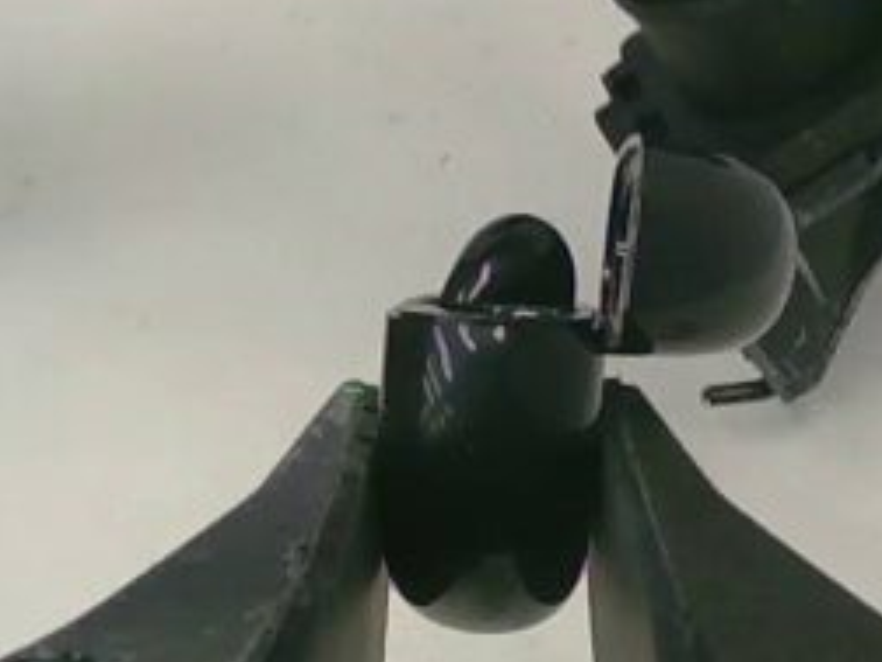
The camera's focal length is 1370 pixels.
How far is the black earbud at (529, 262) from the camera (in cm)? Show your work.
Actual span ≈ 1.1 cm
Edges: (457, 259), (573, 264)
Span in the image = √((573 − 457)² + (264 − 259)²) = 116 px
Depth = focal length × actual span ÷ span in the image = 1370 × 1.1 ÷ 116 = 13.0 cm
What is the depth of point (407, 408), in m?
0.122
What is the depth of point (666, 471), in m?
0.115
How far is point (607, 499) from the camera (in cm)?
12.1
